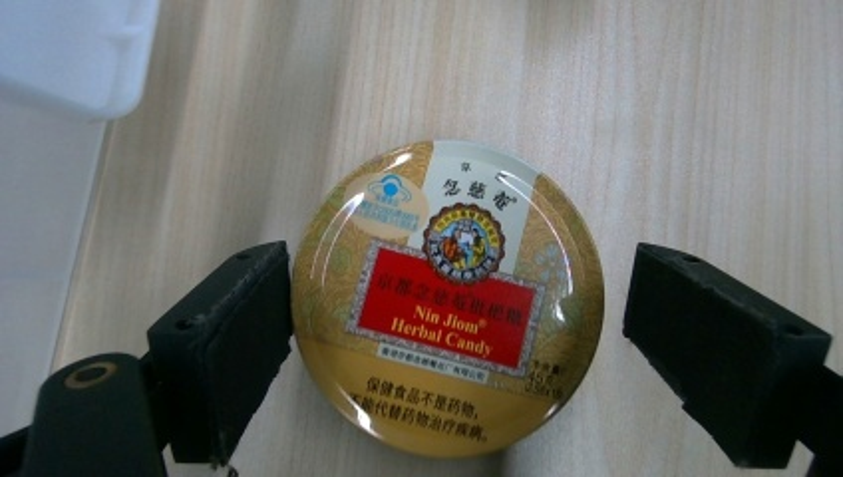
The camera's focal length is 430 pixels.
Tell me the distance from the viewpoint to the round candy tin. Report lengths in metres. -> I'd say 0.096 m.
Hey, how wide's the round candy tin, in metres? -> I'd say 0.069 m.
